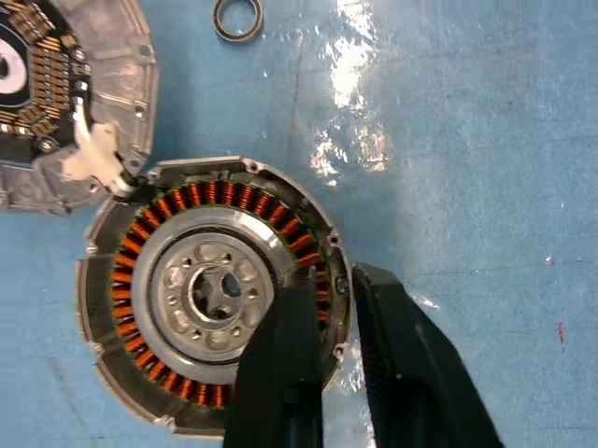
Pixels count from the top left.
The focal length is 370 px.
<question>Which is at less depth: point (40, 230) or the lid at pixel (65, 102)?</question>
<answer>the lid at pixel (65, 102)</answer>
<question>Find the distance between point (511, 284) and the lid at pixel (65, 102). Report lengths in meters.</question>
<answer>0.17 m</answer>
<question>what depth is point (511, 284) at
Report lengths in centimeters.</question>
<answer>14 cm</answer>
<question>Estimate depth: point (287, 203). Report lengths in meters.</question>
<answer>0.11 m</answer>
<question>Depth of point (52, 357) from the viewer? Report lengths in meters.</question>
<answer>0.17 m</answer>
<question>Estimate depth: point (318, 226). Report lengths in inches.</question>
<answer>4 in</answer>
